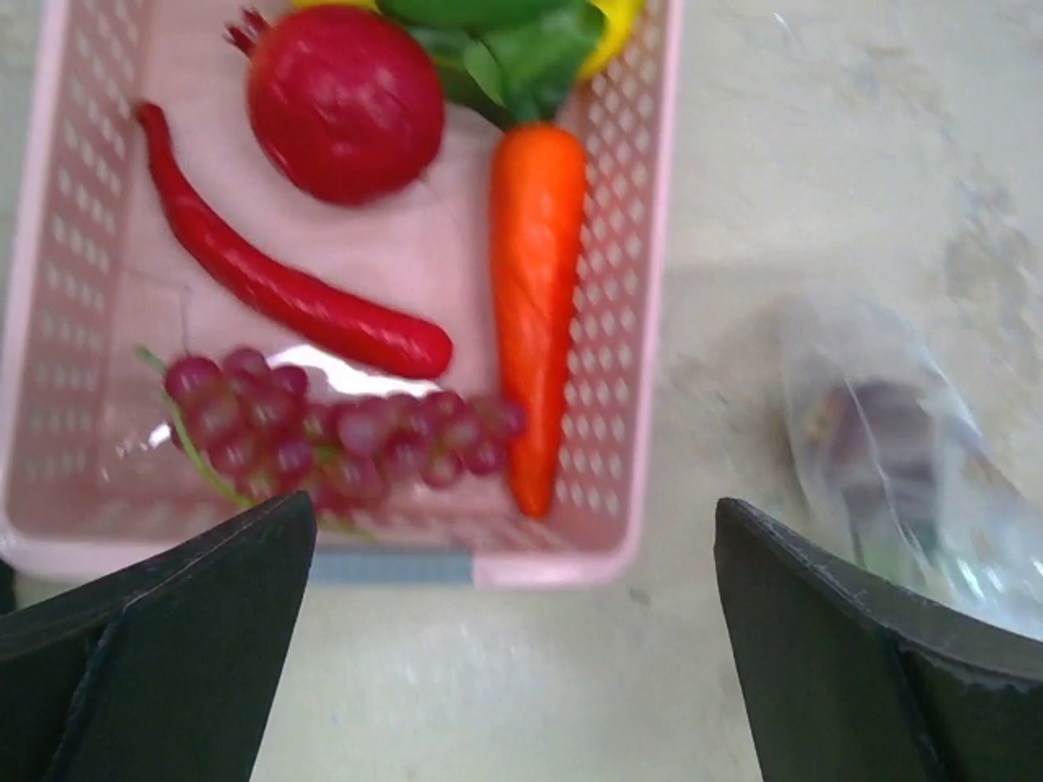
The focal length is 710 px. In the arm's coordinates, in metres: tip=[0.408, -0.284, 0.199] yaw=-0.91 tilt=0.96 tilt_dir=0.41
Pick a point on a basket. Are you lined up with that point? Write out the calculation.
Basket: pixel (444, 538)
Where the gripper would land if it went straight down: (405, 481)
Gap right in the picture ≈ 0.013 m
Gap up in the picture ≈ -0.022 m
Picture right, in the arm's axes = (cos(yaw), sin(yaw)) = (cos(-0.91), sin(-0.91)) = (0.614, -0.790)
Picture up, in the arm's axes = (-sin(yaw), cos(yaw)) = (0.790, 0.614)
Move = gap right * picture right + gap up * picture up = 0.013 * (0.614, -0.790) + (-0.022) * (0.790, 0.614) = (-0.009, -0.024) m
Target = tip + move = (0.408, -0.284) + (-0.009, -0.024) = (0.399, -0.308) m
Distance to move = sqrt((-0.009)^2 + (-0.024)^2) = 0.026 m
Lined up (within 0.02 m)? 0.026 >= 0.02, so no
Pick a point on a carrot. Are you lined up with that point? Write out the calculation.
Carrot: pixel (540, 155)
Where the gripper would land if it went straight down: (405, 481)
Gap right in the picture ≈ 0.053 m
Gap up in the picture ≈ 0.138 m
Picture right, in the arm's axes = (cos(yaw), sin(yaw)) = (cos(-0.91), sin(-0.91)) = (0.614, -0.790)
Picture up, in the arm's axes = (-sin(yaw), cos(yaw)) = (0.790, 0.614)
Move = gap right * picture right + gap up * picture up = 0.053 * (0.614, -0.790) + 0.138 * (0.790, 0.614) = (0.142, 0.043) m
Target = tip + move = (0.408, -0.284) + (0.142, 0.043) = (0.550, -0.241) m
Distance to move = sqrt(0.142^2 + 0.043^2) = 0.148 m
Lined up (within 0.02 m)? 0.148 >= 0.02, so no
